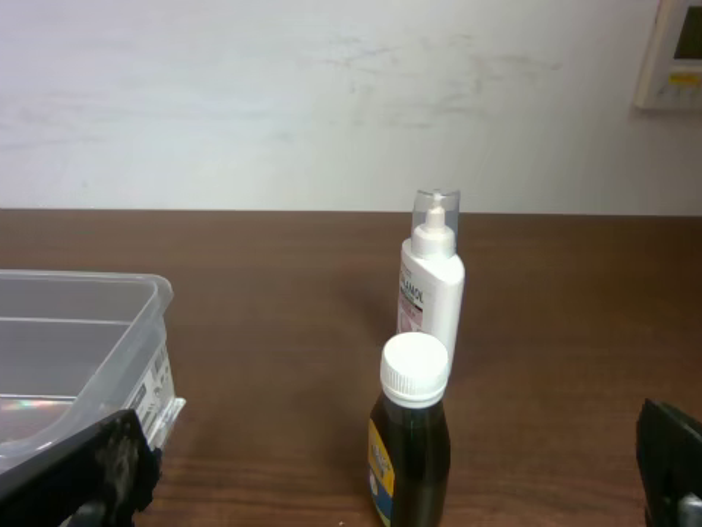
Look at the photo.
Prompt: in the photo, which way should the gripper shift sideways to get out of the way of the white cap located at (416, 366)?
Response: left

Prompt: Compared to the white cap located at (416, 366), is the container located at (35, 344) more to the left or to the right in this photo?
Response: left

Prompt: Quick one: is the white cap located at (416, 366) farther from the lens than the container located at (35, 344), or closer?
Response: closer

